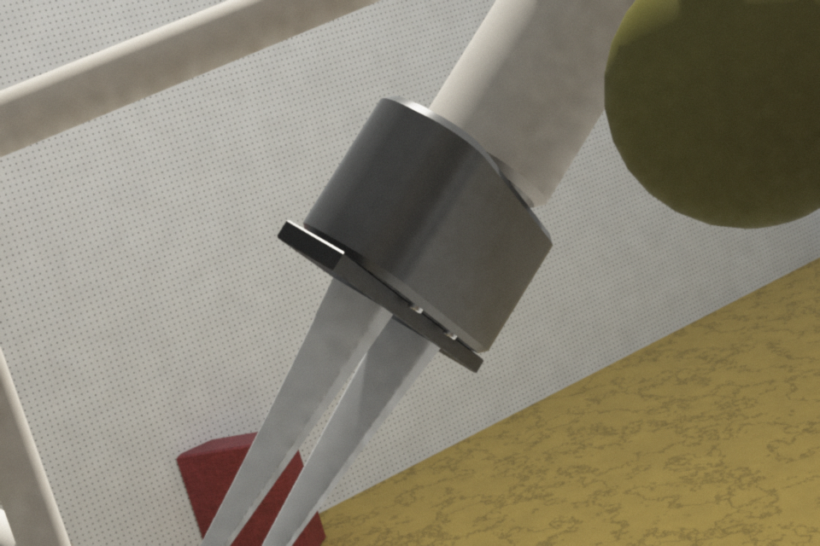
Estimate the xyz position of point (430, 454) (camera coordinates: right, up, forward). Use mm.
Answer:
(48, -431, 2997)

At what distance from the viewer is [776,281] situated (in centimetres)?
362.2

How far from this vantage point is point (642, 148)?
0.912 feet

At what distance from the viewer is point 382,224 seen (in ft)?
1.17

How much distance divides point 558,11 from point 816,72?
0.15m

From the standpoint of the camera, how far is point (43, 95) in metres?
0.23

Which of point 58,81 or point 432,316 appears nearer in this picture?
point 58,81

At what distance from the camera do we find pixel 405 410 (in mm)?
2958

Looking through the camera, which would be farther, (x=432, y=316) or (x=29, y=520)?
(x=432, y=316)

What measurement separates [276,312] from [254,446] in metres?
2.40

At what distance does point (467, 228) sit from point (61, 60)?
2.28m

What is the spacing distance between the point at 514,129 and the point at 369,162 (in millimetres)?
53

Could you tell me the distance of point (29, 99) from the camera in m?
0.23

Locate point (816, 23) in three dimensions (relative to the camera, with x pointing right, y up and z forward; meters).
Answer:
(0.083, 0.051, 0.259)

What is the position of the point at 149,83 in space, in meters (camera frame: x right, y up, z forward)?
(-0.049, 0.036, 0.237)

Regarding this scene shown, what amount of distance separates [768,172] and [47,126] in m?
0.15

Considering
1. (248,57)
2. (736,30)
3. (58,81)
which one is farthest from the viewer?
(248,57)

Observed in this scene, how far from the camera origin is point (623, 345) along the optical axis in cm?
332.6

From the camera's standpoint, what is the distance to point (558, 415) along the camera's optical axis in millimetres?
3026

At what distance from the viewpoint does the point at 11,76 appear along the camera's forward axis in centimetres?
245.3

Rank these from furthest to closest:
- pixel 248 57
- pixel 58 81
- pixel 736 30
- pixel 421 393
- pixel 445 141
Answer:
pixel 421 393 → pixel 248 57 → pixel 445 141 → pixel 736 30 → pixel 58 81

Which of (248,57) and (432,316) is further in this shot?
(248,57)

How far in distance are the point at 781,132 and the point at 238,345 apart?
2.51 meters
